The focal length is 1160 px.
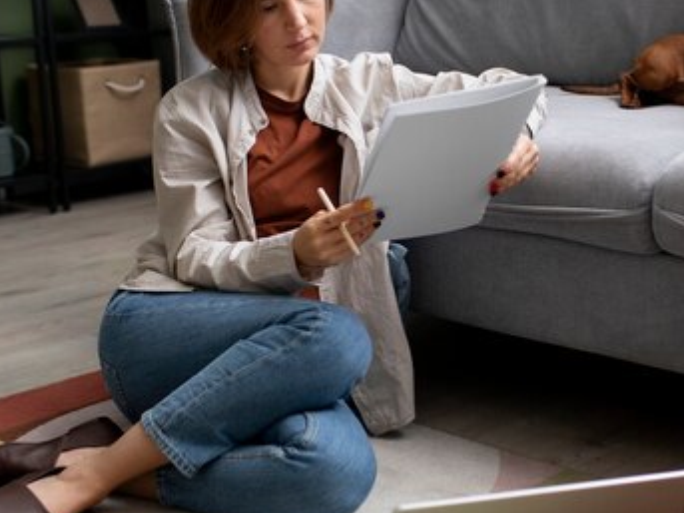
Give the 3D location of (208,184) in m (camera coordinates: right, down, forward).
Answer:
(-0.18, -0.09, 1.57)

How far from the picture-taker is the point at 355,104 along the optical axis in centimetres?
167

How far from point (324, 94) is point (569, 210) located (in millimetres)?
386

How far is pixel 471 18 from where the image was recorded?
94.3 inches

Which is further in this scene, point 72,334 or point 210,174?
point 72,334

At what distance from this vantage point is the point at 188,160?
5.16 ft

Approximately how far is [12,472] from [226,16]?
656 mm

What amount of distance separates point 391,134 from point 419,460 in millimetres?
594

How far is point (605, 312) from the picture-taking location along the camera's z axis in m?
1.67

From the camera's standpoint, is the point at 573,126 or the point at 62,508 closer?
the point at 62,508

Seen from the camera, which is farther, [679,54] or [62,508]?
[679,54]

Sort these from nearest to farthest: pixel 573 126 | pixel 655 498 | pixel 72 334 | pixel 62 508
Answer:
pixel 655 498, pixel 62 508, pixel 573 126, pixel 72 334

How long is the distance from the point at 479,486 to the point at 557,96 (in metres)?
0.88

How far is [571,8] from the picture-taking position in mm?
2261

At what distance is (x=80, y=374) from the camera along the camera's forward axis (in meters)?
2.10

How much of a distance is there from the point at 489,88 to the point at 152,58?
9.42ft

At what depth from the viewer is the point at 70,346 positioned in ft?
7.40

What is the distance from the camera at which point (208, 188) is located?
5.15 feet

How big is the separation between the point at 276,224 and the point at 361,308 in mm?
189

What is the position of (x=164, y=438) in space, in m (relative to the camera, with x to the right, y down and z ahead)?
(-0.22, 0.22, 1.45)

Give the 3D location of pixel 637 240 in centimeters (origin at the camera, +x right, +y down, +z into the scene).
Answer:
(41, -2, 159)

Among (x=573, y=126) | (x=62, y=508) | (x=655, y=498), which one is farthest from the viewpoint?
(x=573, y=126)

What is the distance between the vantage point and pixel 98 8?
12.6 ft
